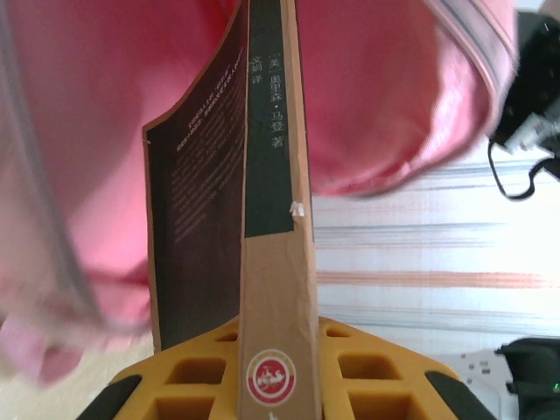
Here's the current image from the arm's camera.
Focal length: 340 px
<question>Estimate the camera's range to the point at (477, 50). Use inches. A rough figure will do.</question>
<answer>6</answer>
<question>Can you see whether the point at (157, 73) or the brown-tan book at (273, 175) is farther from the camera?</question>
<answer>point at (157, 73)</answer>
<question>Is the point at (366, 257) at less than 62 inches from the camera? (Y/N)</question>
<answer>Y</answer>
<question>Tell me if the point at (77, 389) is farther away than the point at (409, 198). (Y/N)</question>
<answer>N</answer>
<question>Which has the lower depth value, the point at (504, 283) or the point at (285, 17)?</question>
<answer>point at (285, 17)</answer>
<question>how far the point at (366, 257) from the brown-tan book at (273, 175)
Use inches. A rough figure will do.</question>
<answer>27</answer>
